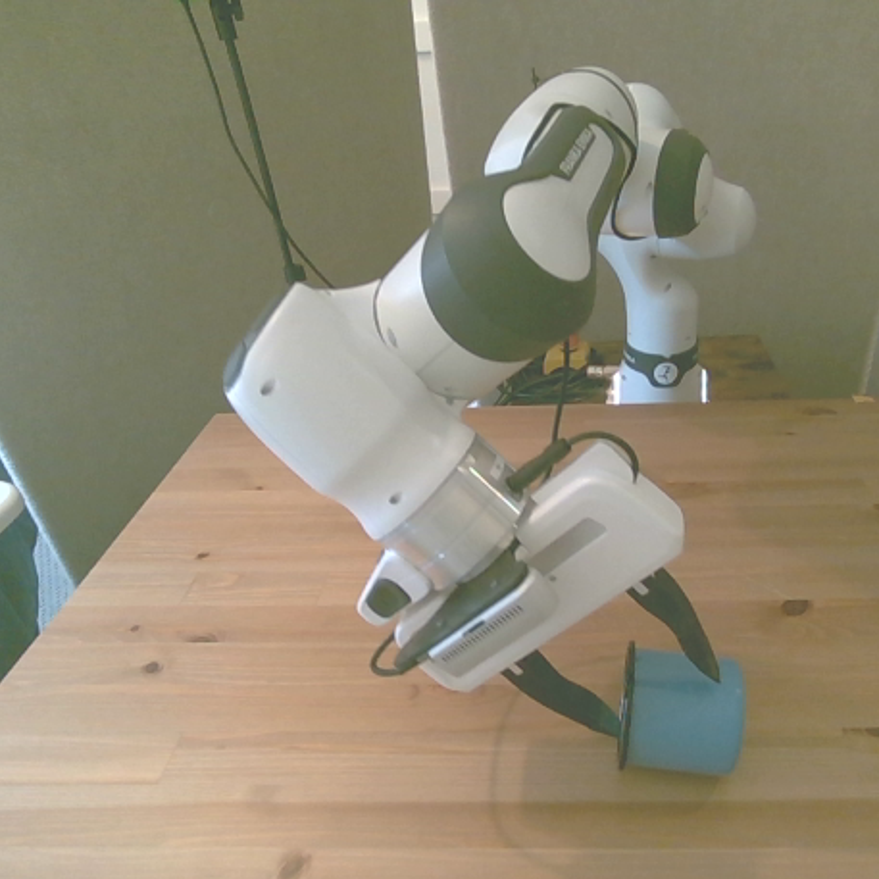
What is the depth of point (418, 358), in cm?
43.9
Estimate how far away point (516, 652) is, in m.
0.483
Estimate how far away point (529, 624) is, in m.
0.469
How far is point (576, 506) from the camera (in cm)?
42.3
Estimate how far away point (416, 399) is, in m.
0.413
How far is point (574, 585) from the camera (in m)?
0.450
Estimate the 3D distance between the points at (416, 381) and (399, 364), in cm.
1.3
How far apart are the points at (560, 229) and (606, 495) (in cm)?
14.5
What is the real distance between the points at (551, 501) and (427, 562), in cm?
7.6
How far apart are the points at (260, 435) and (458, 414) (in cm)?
11.5
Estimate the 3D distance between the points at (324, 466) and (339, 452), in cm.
1.3
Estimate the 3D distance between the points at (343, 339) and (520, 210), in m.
0.114
